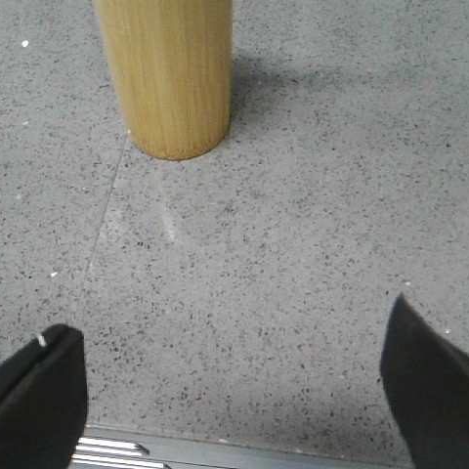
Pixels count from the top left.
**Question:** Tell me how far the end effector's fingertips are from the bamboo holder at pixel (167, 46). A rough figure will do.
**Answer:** 0.20 metres

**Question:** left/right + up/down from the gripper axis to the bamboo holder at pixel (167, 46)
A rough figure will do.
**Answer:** left by 0.03 metres, up by 0.07 metres

